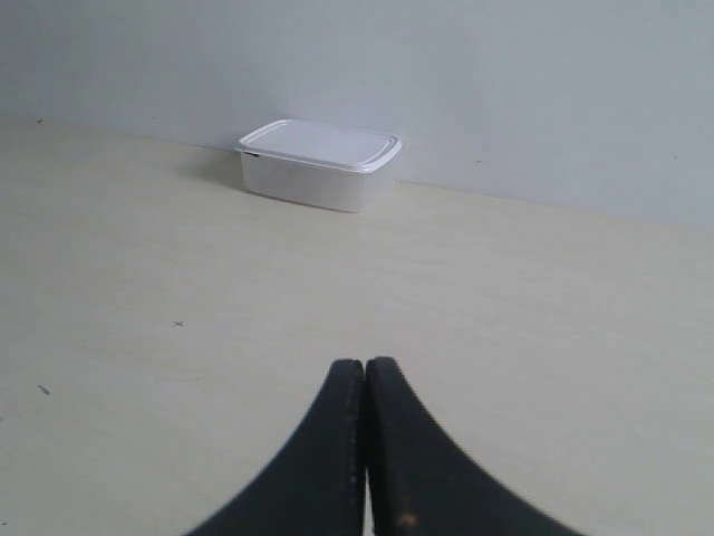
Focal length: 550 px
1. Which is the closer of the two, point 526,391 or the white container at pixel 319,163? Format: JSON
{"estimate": "point 526,391"}
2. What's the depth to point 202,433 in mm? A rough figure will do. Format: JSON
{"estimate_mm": 363}
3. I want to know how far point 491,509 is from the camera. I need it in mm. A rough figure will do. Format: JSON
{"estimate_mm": 65}
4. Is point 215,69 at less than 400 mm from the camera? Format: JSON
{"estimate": false}
